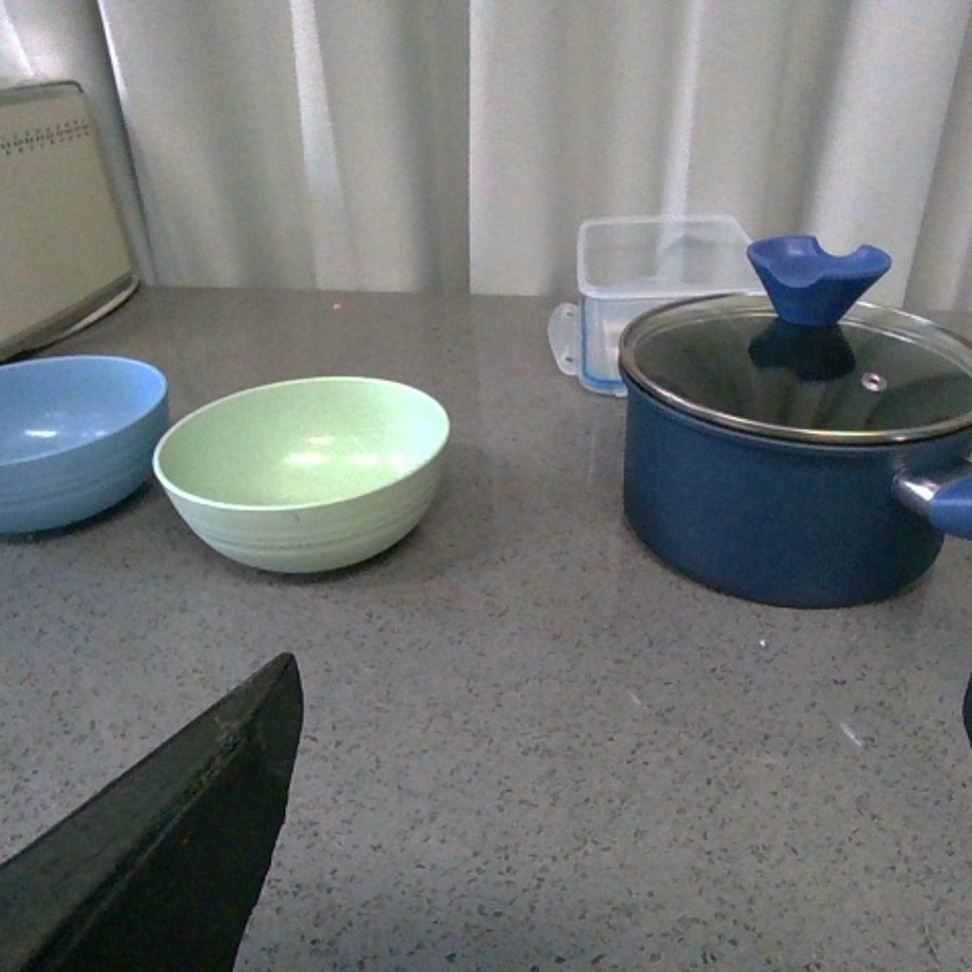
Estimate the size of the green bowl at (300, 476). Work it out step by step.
Physical size ≈ 12.3 cm
Edges: (156, 474), (440, 474)
Apparent size = 440 - 156 = 284 px
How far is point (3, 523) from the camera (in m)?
0.377
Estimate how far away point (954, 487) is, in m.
0.296
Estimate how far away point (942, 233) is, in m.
0.696
